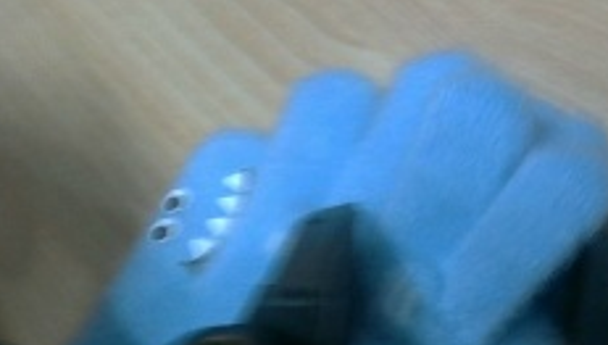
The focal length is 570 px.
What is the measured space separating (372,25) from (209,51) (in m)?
0.046

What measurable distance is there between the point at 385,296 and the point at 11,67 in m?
0.155

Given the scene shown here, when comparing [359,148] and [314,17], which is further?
[314,17]

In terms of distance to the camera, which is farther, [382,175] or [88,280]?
[88,280]

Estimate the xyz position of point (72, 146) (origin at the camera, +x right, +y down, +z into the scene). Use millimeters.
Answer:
(-60, -6, 166)

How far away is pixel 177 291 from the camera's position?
9.6cm

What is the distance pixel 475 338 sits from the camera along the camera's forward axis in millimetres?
73

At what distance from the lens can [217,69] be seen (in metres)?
0.163

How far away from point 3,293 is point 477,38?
0.130m

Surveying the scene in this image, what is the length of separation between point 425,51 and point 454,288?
0.267 ft

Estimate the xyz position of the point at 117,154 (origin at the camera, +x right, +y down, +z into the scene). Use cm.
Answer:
(-4.7, -0.4, 15.9)

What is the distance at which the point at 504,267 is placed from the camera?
0.076 metres

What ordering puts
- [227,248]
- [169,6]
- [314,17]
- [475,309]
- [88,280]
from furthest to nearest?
[169,6]
[314,17]
[88,280]
[227,248]
[475,309]

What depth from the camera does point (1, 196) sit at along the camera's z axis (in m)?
0.165

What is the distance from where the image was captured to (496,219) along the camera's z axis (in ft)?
0.259

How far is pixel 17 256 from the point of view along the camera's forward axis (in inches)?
5.98

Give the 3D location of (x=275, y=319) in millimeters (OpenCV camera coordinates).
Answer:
(-3, 18, 69)

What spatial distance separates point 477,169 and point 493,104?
0.034 ft

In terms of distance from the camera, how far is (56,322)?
13.8 centimetres

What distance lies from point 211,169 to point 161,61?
0.246ft

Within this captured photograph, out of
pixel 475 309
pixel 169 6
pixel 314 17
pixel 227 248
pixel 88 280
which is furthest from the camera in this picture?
pixel 169 6

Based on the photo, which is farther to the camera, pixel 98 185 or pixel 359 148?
pixel 98 185

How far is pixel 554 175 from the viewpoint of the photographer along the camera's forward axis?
8.0cm
